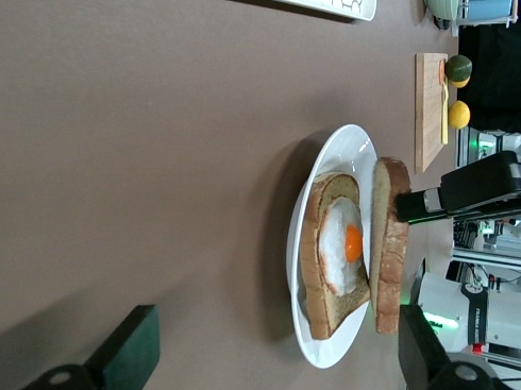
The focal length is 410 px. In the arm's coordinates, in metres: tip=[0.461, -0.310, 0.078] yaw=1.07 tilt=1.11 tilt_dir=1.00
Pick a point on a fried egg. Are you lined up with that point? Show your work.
Fried egg: at (340, 238)
Going straight down, the gripper lands at: (129, 276)
Offset right in the image: about 0.194 m
Offset up in the image: about -0.038 m, after correcting for the viewing angle (in raw pixels, the point is above the landing spot)
Image right, in the arm's axes = (cos(yaw), sin(yaw)) = (cos(1.07), sin(1.07)) = (0.480, 0.877)
Image up, in the arm's axes = (-sin(yaw), cos(yaw)) = (-0.877, 0.480)
Move = offset right * image right + offset up * image up = 0.194 * (0.480, 0.877) + (-0.038) * (-0.877, 0.480) = (0.126, 0.152) m
New position = tip + move = (0.461, -0.310) + (0.126, 0.152) = (0.587, -0.158) m
Length of the move = sqrt(0.126^2 + 0.152^2) = 0.197 m
Lined up (within 0.02 m)? 0.197 >= 0.02, so no
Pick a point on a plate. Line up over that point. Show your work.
Plate: at (348, 153)
Going straight down, the gripper lands at: (129, 276)
Offset right in the image: about 0.242 m
Offset up in the image: about 0.031 m
Image right, in the arm's axes = (cos(yaw), sin(yaw)) = (cos(1.07), sin(1.07)) = (0.480, 0.877)
Image up, in the arm's axes = (-sin(yaw), cos(yaw)) = (-0.877, 0.480)
Move = offset right * image right + offset up * image up = 0.242 * (0.480, 0.877) + 0.031 * (-0.877, 0.480) = (0.089, 0.227) m
New position = tip + move = (0.461, -0.310) + (0.089, 0.227) = (0.550, -0.083) m
Length of the move = sqrt(0.089^2 + 0.227^2) = 0.244 m
Lined up already (within 0.02 m)? 0.244 >= 0.02, so no
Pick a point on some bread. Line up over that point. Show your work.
Bread: at (390, 177)
Going straight down, the gripper lands at: (129, 276)
Offset right in the image: about 0.223 m
Offset up in the image: about 0.014 m
Image right, in the arm's axes = (cos(yaw), sin(yaw)) = (cos(1.07), sin(1.07)) = (0.480, 0.877)
Image up, in the arm's axes = (-sin(yaw), cos(yaw)) = (-0.877, 0.480)
Move = offset right * image right + offset up * image up = 0.223 * (0.480, 0.877) + 0.014 * (-0.877, 0.480) = (0.095, 0.202) m
New position = tip + move = (0.461, -0.310) + (0.095, 0.202) = (0.556, -0.108) m
Length of the move = sqrt(0.095^2 + 0.202^2) = 0.223 m
Lined up already (within 0.02 m)? 0.223 >= 0.02, so no
